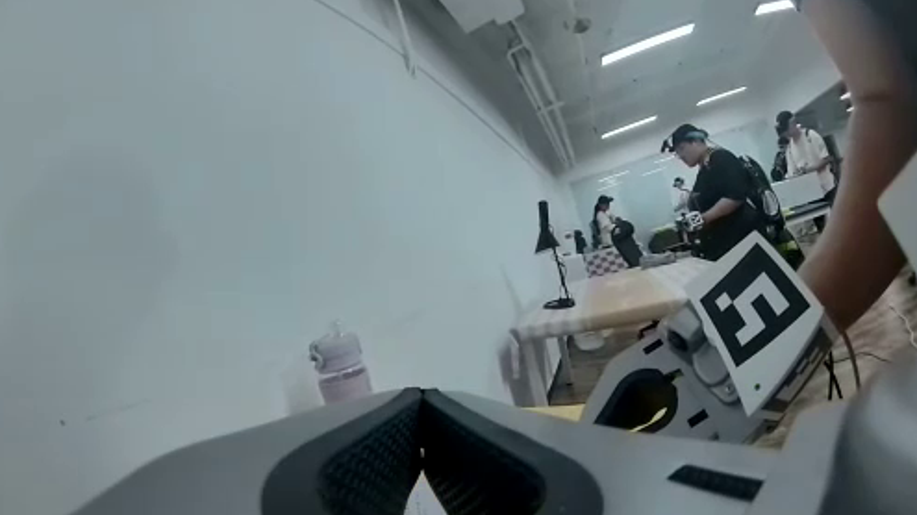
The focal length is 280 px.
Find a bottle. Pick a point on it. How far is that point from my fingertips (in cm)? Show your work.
Where the fingertips would meet: at (438, 379), depth ≈ 11.0 cm
Bottle: at (334, 354), depth ≈ 40.8 cm
Forward = object depth - fingertip depth = 40.8 - 11.0 = 29.8 cm
Right of the fingertips ≈ -13.9 cm
Down from the fingertips ≈ 10.7 cm
Total distance = sqrt(forward^2 + right^2 + down^2) = sqrt(29.8^2 + (-13.9)^2 + 10.7^2) = 34.6 cm
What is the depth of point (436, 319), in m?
0.894
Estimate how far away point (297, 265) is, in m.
0.552
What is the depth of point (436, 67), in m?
1.603
